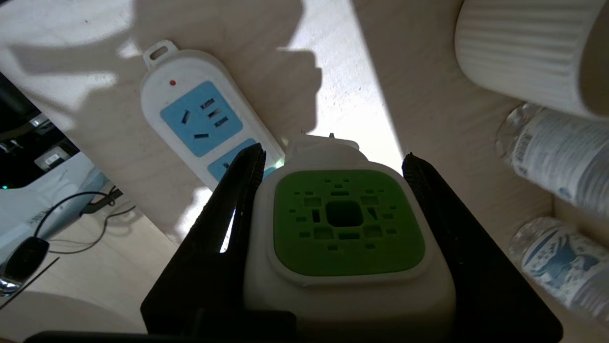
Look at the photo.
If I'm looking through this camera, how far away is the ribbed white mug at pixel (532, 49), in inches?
6.9 in, roughly.

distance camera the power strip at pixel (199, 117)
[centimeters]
Approximately 18.9 cm.

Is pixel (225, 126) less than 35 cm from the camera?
yes

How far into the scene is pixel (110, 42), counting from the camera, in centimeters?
18.0 cm or so.

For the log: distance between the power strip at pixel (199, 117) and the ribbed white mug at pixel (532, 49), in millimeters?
It comes to 195 mm.

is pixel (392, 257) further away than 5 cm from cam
yes

